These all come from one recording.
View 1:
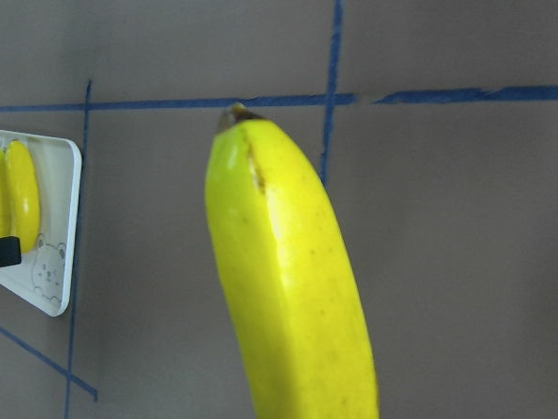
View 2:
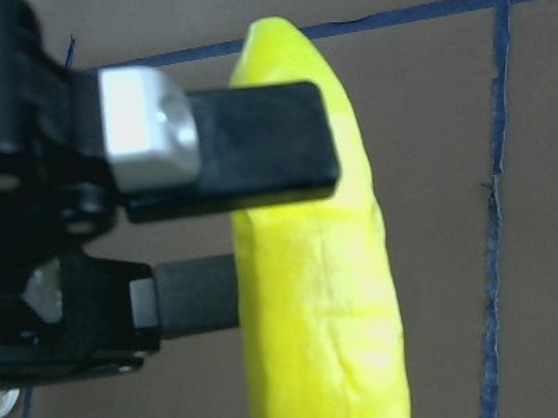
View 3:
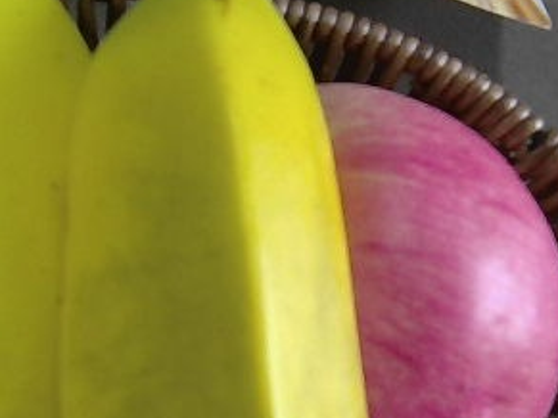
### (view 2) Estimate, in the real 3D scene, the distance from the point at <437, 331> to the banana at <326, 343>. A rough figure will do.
25 cm.

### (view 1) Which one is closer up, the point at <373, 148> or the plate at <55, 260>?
The point at <373, 148>.

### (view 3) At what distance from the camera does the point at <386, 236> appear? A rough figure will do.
14 cm.

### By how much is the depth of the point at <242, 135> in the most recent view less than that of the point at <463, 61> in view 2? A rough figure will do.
26 cm.

